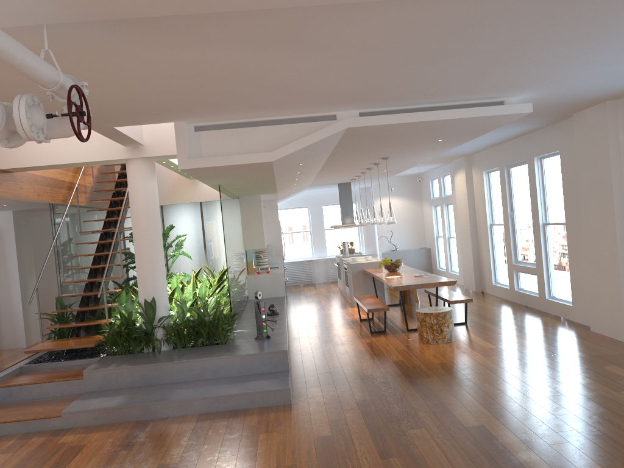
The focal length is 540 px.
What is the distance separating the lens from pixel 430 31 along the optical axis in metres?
3.16

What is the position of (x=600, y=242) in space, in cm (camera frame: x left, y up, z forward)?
(-340, -10, 636)

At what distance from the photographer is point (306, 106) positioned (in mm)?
4887

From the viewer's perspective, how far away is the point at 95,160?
239 inches

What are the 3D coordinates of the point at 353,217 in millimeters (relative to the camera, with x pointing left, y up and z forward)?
(-947, 386, 12435)

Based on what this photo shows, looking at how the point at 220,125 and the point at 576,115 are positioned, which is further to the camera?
the point at 576,115

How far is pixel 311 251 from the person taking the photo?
15156 mm

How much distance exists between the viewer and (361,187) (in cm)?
1481

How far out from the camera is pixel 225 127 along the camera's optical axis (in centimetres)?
522

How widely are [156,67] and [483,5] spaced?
1.94 m

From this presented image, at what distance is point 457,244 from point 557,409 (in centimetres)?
792

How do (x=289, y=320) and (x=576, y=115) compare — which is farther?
(x=289, y=320)

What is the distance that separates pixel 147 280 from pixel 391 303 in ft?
17.9

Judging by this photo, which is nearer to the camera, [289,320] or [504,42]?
[504,42]

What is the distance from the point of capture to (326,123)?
5.23 meters

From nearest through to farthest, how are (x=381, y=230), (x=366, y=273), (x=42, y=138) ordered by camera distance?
1. (x=42, y=138)
2. (x=366, y=273)
3. (x=381, y=230)

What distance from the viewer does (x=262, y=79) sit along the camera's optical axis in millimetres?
3857

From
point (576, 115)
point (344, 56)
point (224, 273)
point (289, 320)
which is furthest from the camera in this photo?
point (289, 320)

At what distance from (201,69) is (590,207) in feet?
16.8

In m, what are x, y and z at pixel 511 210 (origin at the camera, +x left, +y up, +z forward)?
(-3.38, 0.40, 9.16)

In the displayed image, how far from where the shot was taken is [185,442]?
4318 millimetres

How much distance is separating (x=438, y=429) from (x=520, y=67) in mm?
2858

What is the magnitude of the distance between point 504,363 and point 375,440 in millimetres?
2283
